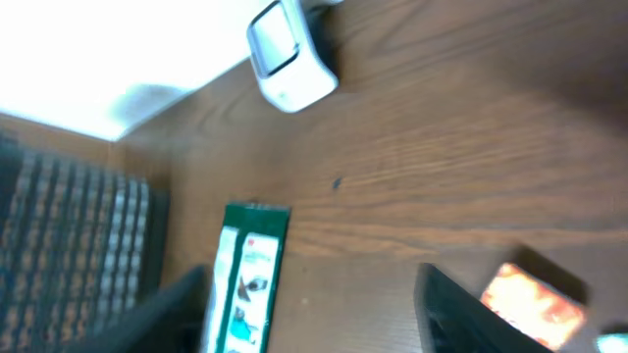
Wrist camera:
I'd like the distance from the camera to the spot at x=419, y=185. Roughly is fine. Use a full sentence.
The photo places the spot at x=419, y=185 at a depth of 319 mm.

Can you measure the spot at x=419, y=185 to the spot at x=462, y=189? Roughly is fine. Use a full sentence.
A string stretched from the spot at x=419, y=185 to the spot at x=462, y=189 would measure 41 mm.

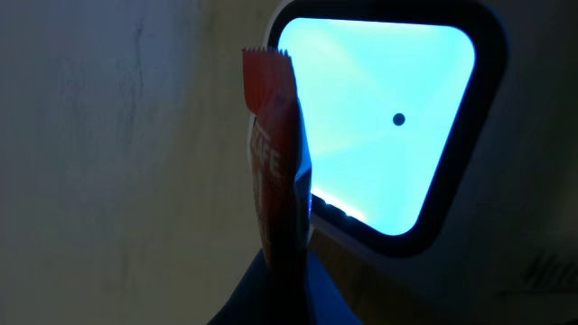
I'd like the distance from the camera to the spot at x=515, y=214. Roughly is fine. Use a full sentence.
The photo places the spot at x=515, y=214 at a depth of 73 mm.

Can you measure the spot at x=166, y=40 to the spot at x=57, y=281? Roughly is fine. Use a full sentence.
A string stretched from the spot at x=166, y=40 to the spot at x=57, y=281 would measure 172 mm.

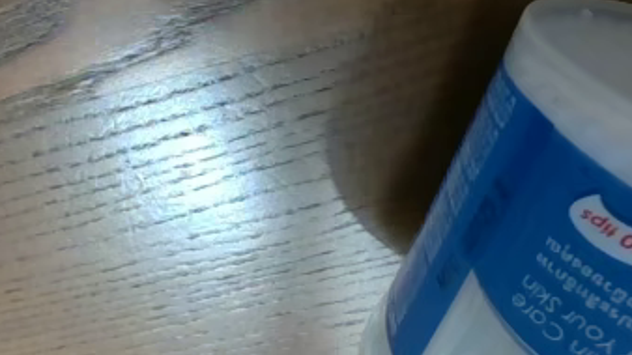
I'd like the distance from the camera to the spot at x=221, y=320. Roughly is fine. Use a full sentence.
The photo places the spot at x=221, y=320 at a depth of 179 mm.

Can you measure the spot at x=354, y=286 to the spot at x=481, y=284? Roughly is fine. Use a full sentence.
A string stretched from the spot at x=354, y=286 to the spot at x=481, y=284 would measure 73 mm.

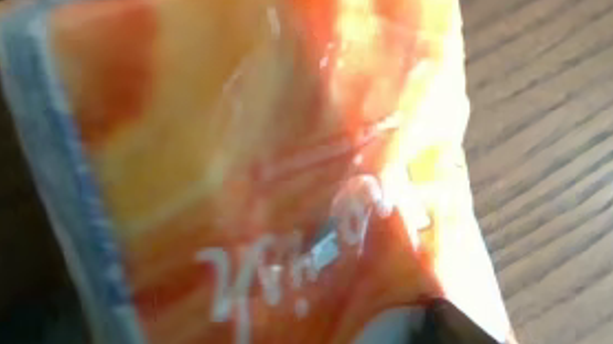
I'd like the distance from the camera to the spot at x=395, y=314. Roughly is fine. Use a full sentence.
The photo places the spot at x=395, y=314 at a depth of 89 mm.

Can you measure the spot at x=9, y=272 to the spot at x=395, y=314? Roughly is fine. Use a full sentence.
A string stretched from the spot at x=9, y=272 to the spot at x=395, y=314 would measure 49 mm.

